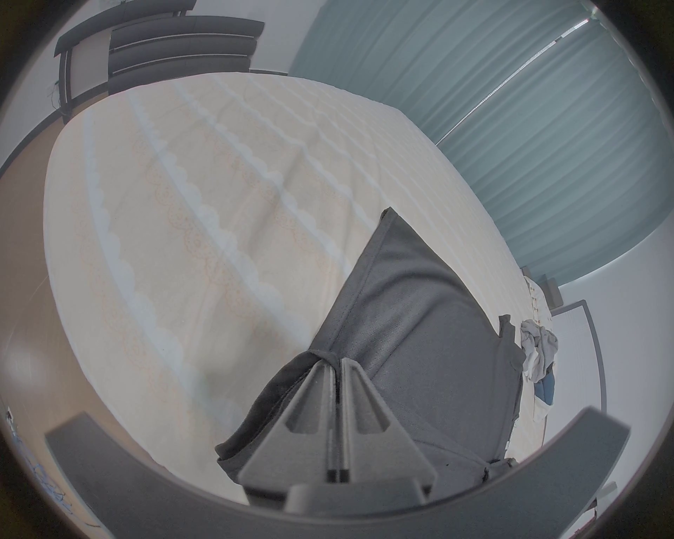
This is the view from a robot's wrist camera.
Query: depth from camera for the point at [172, 252]
In centimeters, please. No need to be exact. Digits only.
Result: 10
Query: Find the depth of the point at [224, 183]. In centimeters, please. No need to be exact. Digits only.
Result: 14
Query: Depth to the point at [326, 177], please. In centimeters, please. No need to be exact. Digits only.
Result: 22
